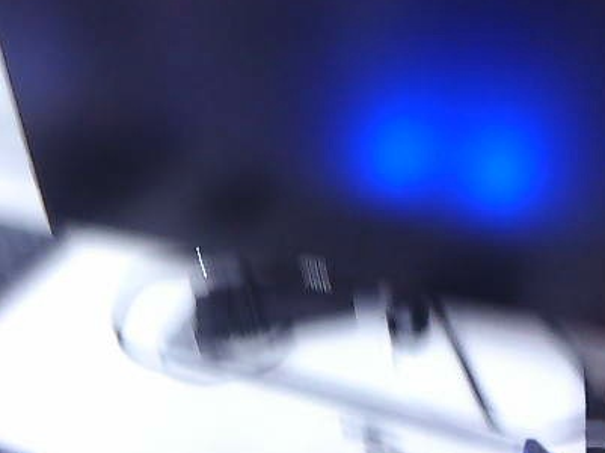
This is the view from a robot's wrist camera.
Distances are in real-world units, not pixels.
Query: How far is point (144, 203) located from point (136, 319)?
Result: Somewhere around 14.1cm.
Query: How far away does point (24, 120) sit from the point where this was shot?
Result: Roughly 60.1cm.
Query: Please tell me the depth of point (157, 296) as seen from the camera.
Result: Somewhere near 71.4cm.
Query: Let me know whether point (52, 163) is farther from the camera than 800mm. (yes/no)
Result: No.
